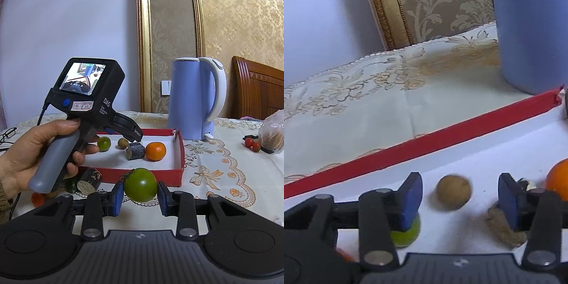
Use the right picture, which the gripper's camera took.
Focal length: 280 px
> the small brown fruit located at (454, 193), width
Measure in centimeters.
Probably around 2.8 centimeters.
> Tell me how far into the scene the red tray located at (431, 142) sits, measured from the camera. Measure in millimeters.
The depth is 234 millimeters.
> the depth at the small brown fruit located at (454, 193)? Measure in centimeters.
Estimated at 19.4 centimeters.
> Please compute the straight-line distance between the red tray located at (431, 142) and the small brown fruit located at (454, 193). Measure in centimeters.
I get 5.5 centimeters.
